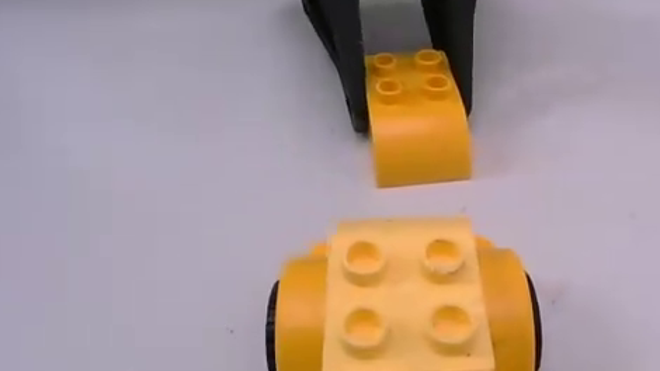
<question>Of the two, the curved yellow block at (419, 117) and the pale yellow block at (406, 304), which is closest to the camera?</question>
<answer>pale yellow block</answer>
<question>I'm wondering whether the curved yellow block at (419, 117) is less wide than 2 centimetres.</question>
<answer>No</answer>
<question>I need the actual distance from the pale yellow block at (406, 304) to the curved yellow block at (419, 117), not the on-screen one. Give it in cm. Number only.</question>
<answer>8.8</answer>
